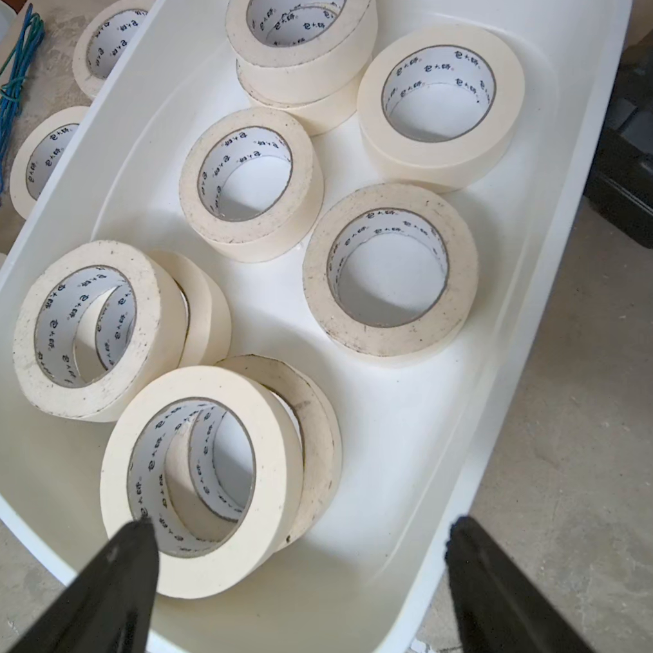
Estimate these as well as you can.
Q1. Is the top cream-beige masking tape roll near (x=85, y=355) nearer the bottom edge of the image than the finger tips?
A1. No.

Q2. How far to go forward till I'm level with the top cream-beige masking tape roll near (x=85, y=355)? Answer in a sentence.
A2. Moving straight along its axis, the tool tip reaches the level of the top cream-beige masking tape roll near (x=85, y=355) after 216 millimeters.

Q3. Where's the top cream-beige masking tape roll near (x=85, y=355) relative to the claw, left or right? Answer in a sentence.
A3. The side of the gripper that the top cream-beige masking tape roll near (x=85, y=355) is on is the left.

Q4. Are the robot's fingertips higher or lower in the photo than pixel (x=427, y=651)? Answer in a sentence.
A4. In the photo, the robot's fingertips appear higher than pixel (x=427, y=651).

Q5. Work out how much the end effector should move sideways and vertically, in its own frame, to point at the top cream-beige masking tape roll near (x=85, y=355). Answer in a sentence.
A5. The sideways and vertical offset from the gripper's axis to the top cream-beige masking tape roll near (x=85, y=355) is 163 millimeters to the left and 99 millimeters down.

